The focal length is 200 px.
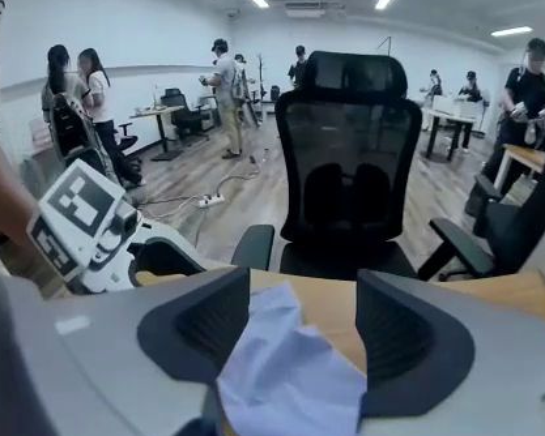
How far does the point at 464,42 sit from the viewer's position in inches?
85.94

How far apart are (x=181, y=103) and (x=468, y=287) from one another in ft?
14.436

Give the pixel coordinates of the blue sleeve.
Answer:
(285, 384)

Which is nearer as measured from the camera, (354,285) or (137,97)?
(354,285)

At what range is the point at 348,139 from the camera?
594mm

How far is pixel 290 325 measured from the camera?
238 mm

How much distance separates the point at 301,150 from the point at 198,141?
3450mm

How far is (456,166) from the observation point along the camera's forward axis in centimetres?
216.6

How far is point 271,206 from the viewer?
1.823 metres

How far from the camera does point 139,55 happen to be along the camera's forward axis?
2.331m

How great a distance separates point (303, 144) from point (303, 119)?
0.279 ft

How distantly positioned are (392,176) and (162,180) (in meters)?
2.470

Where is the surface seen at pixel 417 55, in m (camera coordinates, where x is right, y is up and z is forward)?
(3.430, 3.801, 2.909)

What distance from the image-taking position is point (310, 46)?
3.634 meters

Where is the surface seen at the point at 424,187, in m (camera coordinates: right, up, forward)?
(1.692, 0.280, 1.814)

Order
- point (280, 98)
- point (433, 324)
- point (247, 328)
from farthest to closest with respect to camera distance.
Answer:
point (280, 98) → point (247, 328) → point (433, 324)

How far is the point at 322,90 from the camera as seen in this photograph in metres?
0.545

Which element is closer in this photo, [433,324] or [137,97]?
[433,324]
